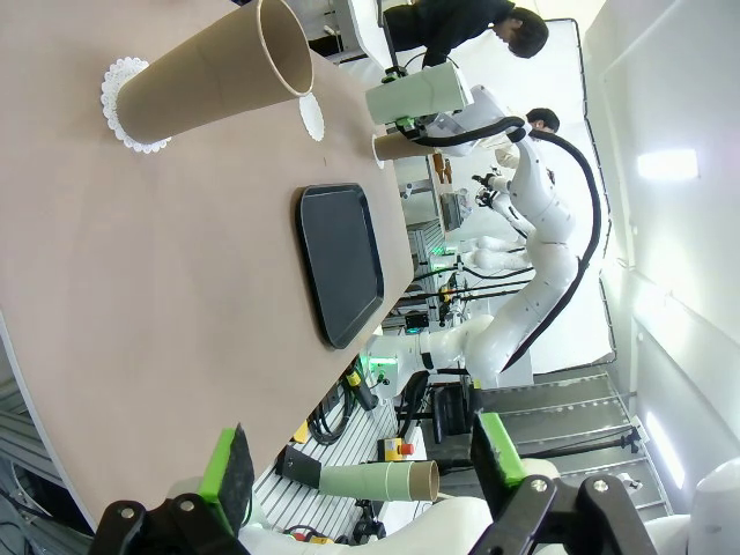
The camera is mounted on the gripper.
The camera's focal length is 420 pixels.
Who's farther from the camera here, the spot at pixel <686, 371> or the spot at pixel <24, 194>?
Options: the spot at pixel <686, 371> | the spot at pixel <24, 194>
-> the spot at pixel <686, 371>
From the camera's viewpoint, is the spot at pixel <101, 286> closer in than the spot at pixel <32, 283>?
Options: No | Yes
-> No
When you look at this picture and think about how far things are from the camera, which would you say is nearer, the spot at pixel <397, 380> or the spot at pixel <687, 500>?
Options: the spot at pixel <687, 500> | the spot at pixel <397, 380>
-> the spot at pixel <397, 380>
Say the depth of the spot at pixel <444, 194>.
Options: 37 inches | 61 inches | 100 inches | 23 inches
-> 100 inches
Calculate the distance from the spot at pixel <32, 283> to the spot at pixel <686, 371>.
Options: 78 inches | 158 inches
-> 158 inches
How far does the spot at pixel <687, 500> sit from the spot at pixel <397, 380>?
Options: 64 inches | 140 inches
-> 140 inches
